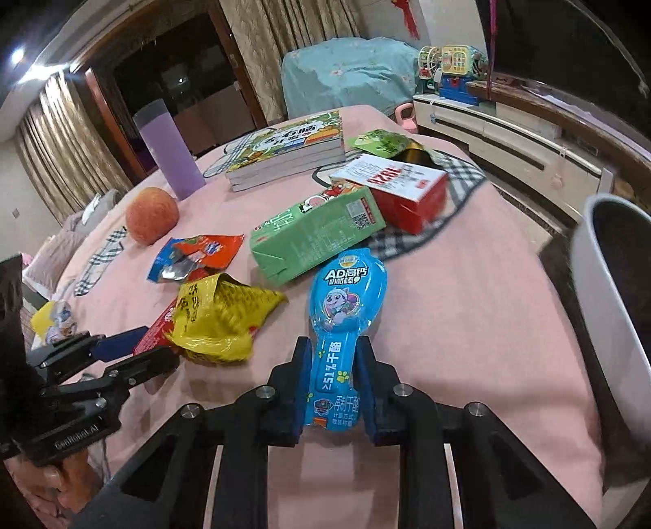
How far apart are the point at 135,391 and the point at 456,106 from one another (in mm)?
1450

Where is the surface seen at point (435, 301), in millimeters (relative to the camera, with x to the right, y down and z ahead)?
(59, 12, 132)

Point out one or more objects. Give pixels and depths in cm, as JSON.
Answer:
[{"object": "blue packet", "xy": [342, 326], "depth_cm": 11.6}]

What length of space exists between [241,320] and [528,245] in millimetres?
197

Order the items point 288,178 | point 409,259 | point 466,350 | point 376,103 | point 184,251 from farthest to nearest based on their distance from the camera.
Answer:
point 376,103
point 288,178
point 184,251
point 409,259
point 466,350

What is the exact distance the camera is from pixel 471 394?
9.3 cm

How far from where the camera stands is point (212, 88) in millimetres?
2383

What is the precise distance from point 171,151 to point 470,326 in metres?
0.468

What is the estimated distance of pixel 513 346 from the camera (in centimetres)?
9.8

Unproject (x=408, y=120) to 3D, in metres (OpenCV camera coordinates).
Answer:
(0.494, -1.007, 1.296)

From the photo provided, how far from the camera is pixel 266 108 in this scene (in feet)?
5.947

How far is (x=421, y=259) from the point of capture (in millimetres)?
155

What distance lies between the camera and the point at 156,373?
0.128 metres

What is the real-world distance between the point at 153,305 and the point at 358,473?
0.778 feet

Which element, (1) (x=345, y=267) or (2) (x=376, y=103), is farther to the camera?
(2) (x=376, y=103)

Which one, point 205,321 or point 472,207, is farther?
point 472,207

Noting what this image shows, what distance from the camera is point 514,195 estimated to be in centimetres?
83.6

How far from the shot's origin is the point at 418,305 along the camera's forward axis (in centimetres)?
13.4
